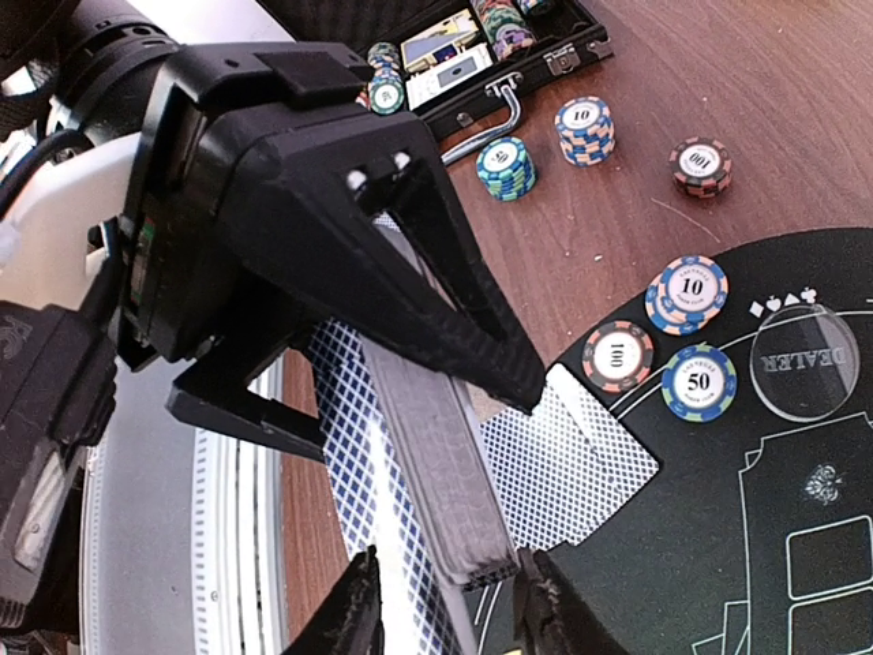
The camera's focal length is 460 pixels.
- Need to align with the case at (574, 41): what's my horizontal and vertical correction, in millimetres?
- You'd go 106 mm right and 170 mm up.
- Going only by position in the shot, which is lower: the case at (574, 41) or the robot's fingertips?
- The robot's fingertips are lower in the shot.
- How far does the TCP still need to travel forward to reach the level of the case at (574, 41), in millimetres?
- 326 mm.
